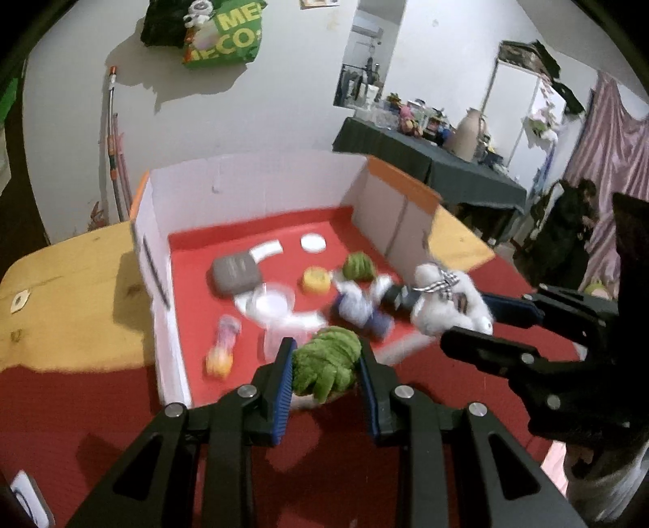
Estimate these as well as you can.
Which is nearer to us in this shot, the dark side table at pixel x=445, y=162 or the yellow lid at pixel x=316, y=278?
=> The yellow lid.
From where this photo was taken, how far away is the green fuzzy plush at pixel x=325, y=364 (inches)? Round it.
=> 4 in.
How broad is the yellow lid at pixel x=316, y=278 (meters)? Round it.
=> 0.03 m.
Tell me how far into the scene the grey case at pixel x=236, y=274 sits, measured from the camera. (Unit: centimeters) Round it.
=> 23 cm.
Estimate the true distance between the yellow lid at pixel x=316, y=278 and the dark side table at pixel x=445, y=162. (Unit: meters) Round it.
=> 0.88 m.
